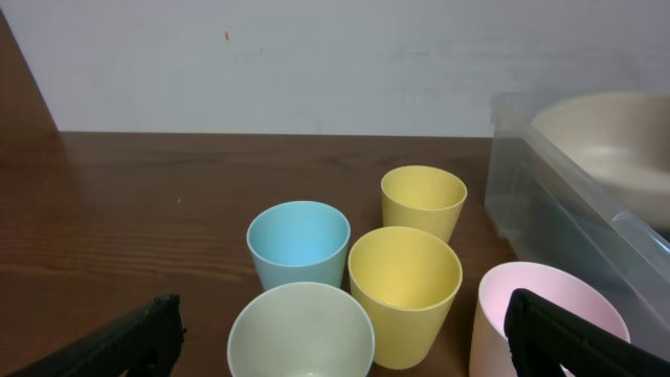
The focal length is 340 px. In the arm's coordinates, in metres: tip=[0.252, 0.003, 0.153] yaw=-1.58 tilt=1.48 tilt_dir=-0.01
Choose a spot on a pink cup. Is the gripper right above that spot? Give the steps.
Pink cup: pixel (555, 284)
Going straight down, the gripper lands: below the image
Gap right in the image ≈ 0.145 m
Gap up in the image ≈ 0.092 m
Image right, in the arm's axes = (cos(yaw), sin(yaw)) = (cos(-1.58), sin(-1.58)) = (-0.009, -1.000)
Image up, in the arm's axes = (-sin(yaw), cos(yaw)) = (1.000, -0.009)
Move = gap right * image right + gap up * image up = 0.145 * (-0.009, -1.000) + 0.092 * (1.000, -0.009) = (0.091, -0.146) m
Goal = tip + move = (0.252, 0.003) + (0.091, -0.146) = (0.343, -0.143) m
Length of the move = sqrt(0.091^2 + (-0.146)^2) = 0.172 m
Lined up (within 0.02 m)? 0.172 >= 0.02, so no
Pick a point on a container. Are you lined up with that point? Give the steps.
Container: pixel (571, 228)
Going straight down, the gripper lands: below the image
Gap right in the image ≈ 0.172 m
Gap up in the image ≈ 0.131 m
Image right, in the arm's axes = (cos(yaw), sin(yaw)) = (cos(-1.58), sin(-1.58)) = (-0.009, -1.000)
Image up, in the arm's axes = (-sin(yaw), cos(yaw)) = (1.000, -0.009)
Move = gap right * image right + gap up * image up = 0.172 * (-0.009, -1.000) + 0.131 * (1.000, -0.009) = (0.129, -0.173) m
Goal = tip + move = (0.252, 0.003) + (0.129, -0.173) = (0.381, -0.170) m
Length of the move = sqrt(0.129^2 + (-0.173)^2) = 0.216 m
Lined up (within 0.02 m)? 0.216 >= 0.02, so no
